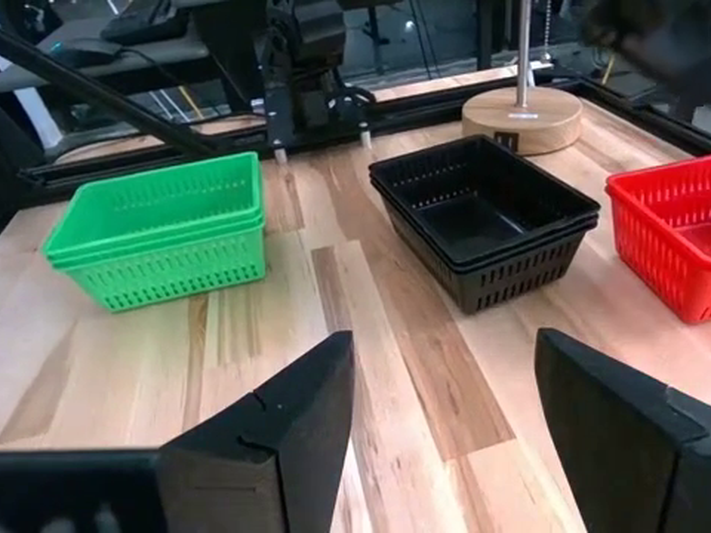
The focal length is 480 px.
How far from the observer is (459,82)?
0.724 meters

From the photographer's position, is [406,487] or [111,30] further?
[111,30]

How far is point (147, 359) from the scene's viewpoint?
0.354 meters

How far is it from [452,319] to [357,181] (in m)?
0.236

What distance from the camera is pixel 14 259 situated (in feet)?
1.622

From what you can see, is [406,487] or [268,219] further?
[268,219]

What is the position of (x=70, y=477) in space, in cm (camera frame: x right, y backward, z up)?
(-2.1, -3.7, -1.5)

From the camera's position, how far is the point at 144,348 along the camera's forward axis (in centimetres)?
36.3

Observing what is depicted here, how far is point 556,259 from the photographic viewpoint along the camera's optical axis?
0.321 m

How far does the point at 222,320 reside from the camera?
375mm

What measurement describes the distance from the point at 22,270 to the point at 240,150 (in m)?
0.252

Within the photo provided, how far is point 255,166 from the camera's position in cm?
41.8

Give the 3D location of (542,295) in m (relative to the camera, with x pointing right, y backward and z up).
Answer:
(0.137, -0.338, -0.021)

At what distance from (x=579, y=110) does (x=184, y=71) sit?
694 mm

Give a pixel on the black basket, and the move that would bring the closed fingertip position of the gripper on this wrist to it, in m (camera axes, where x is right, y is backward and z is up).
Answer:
(485, 222), offset (0.091, -0.299, 0.057)

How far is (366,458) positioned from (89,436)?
17.3cm

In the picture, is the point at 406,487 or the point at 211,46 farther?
the point at 211,46

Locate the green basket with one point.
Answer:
(157, 230)

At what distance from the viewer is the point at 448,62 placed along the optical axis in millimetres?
3444
